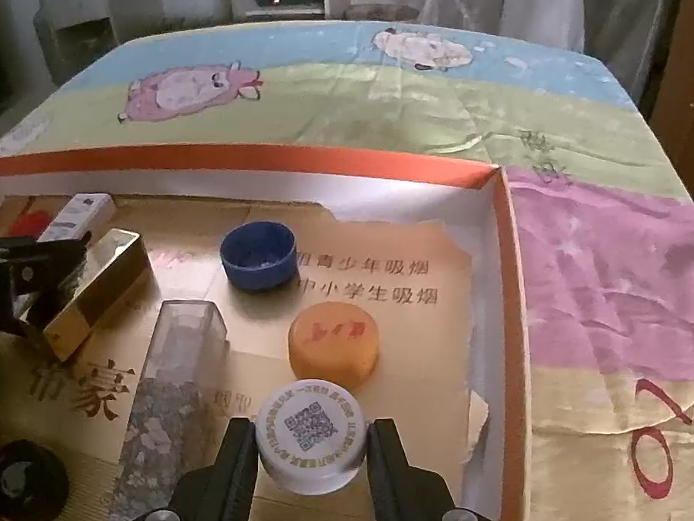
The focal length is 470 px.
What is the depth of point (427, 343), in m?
0.159
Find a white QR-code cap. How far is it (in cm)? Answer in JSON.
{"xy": [312, 435], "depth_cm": 11.6}
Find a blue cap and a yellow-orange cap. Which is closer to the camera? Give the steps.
Blue cap: at (258, 254), depth ≈ 18.2 cm
Yellow-orange cap: at (332, 343), depth ≈ 14.7 cm
Depths: 14.7 < 18.2
Answer: yellow-orange cap
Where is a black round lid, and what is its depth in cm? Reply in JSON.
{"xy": [27, 482], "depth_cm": 12.3}
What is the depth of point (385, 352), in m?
0.159
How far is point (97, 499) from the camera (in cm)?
13.1
